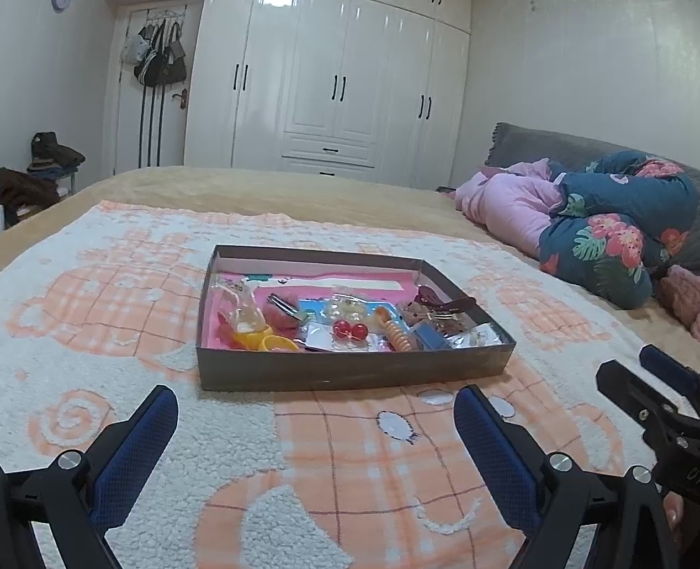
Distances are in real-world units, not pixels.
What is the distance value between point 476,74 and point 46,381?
11.186 feet

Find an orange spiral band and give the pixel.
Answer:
(397, 335)

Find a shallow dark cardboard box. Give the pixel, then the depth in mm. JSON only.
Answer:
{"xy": [348, 373], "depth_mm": 262}

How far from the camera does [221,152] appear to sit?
2.457 metres

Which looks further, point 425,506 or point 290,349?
point 290,349

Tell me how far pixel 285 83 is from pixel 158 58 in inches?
51.67

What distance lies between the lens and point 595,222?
69.8 cm

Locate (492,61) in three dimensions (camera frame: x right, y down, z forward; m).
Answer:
(1.285, -1.923, 2.298)

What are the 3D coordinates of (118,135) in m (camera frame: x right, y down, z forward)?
(-2.207, -1.501, 2.520)

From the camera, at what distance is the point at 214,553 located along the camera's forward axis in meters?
0.118

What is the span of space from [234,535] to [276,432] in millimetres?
82

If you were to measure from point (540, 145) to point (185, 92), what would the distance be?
2.933 metres

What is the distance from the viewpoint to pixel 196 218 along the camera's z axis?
636 mm

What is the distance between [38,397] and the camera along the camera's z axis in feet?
0.523

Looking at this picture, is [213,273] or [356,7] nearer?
[213,273]

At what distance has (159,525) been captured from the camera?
12.1 cm

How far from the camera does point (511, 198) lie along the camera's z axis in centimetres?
98.7

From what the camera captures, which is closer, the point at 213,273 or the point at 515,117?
the point at 213,273

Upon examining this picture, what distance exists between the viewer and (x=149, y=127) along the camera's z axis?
8.491 feet
